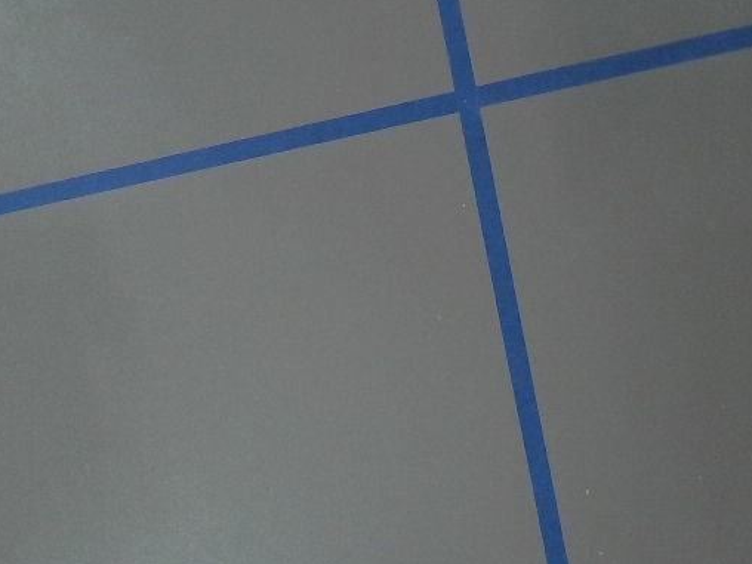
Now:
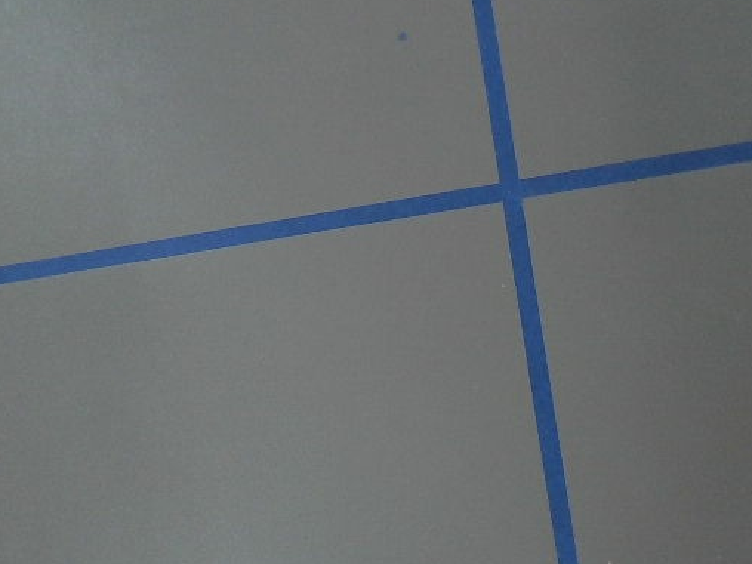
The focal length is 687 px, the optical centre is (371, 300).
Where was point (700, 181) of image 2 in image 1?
[670, 78]
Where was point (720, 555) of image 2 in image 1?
[700, 475]
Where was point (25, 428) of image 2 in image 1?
out of view
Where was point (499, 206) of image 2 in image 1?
[455, 117]
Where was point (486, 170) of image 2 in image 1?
[440, 79]
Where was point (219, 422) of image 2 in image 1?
[164, 372]
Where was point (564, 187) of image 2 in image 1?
[524, 92]
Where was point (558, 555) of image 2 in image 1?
[534, 487]
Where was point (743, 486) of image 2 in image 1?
[723, 402]
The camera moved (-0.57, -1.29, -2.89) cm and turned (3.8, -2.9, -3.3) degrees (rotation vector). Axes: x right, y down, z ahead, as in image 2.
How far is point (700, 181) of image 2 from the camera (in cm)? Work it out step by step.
In image 1: (670, 78)
Lens distortion: small
Without the rotation = (670, 78) rotated by (-3.8, 2.9, 3.3) degrees = (718, 141)
Shift in y = 141 − 181 = -40 px
Pixels from centre = 141 − 300 = -159 px
Depth = (focal length × move down − pixels from centre × move ahead) ÷ shift = (687 × (-1.29) − (-159) × (-2.89)) ÷ (-40) = (-886.23 − 459.51) ÷ (-40) = -1345.74 ÷ (-40) = 33.6 cm
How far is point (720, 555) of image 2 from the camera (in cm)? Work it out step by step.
In image 1: (700, 475)
Lens distortion: small
Without the rotation = (700, 475) rotated by (-3.8, 2.9, 3.3) degrees = (739, 550)
Shift in x = 739 − 720 = 19 px
Pixels from centre = 739 − 371 = 368 px
Depth = (focal length × move right − pixels from centre × move ahead) ÷ shift = (687 × (-0.57) − 368 × (-2.89)) ÷ 19 = (-391.59 − (-1063.52)) ÷ 19 = 671.93 ÷ 19 = 35.4 cm
